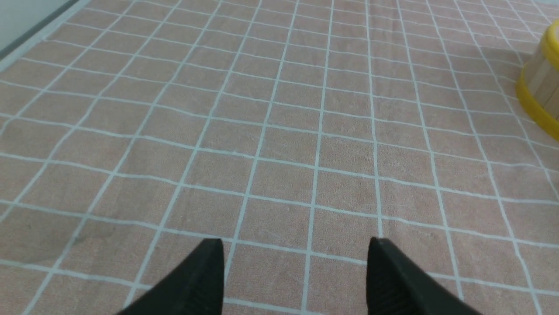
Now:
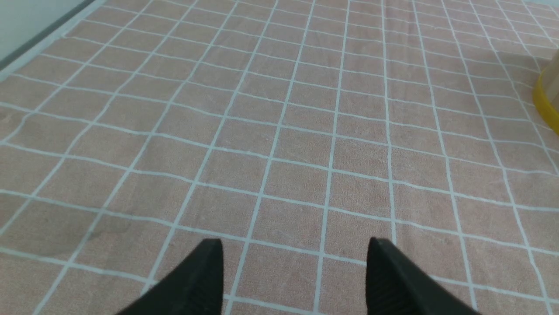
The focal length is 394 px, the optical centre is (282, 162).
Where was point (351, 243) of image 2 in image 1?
[338, 240]
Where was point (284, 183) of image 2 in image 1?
[270, 183]
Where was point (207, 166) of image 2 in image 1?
[192, 168]
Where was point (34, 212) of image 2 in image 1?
[17, 219]
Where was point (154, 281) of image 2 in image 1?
[141, 284]
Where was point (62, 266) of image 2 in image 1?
[46, 272]
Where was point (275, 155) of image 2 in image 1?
[261, 154]
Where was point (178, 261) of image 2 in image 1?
[164, 264]
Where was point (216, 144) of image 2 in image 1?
[201, 145]
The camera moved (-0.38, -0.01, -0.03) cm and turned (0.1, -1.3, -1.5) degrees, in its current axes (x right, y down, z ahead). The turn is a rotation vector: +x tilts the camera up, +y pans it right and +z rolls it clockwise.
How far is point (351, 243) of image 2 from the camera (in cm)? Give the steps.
In image 1: (338, 240)
Lens distortion: small
Without the rotation = (338, 240) rotated by (-0.1, 1.3, 1.5) degrees = (345, 243)
Disparity in x = 345 - 351 = -6 px, too small to triangulate
Depth by eye ≈ 24.7 cm
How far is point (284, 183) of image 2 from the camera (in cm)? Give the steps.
In image 1: (270, 183)
Lens distortion: small
Without the rotation = (270, 183) rotated by (-0.1, 1.3, 1.5) degrees = (278, 183)
Disparity in x = 278 - 284 = -6 px, too small to triangulate
Depth by eye ≈ 27.6 cm
